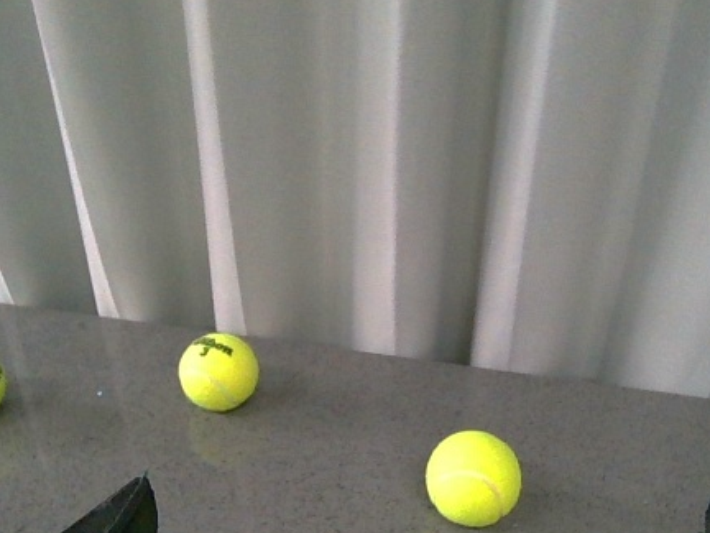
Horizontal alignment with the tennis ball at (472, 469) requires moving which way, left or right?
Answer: right
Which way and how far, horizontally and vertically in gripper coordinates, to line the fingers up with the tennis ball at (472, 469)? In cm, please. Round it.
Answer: right by 6 centimetres, down by 22 centimetres
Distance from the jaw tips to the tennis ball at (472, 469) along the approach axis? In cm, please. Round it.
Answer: 27 centimetres
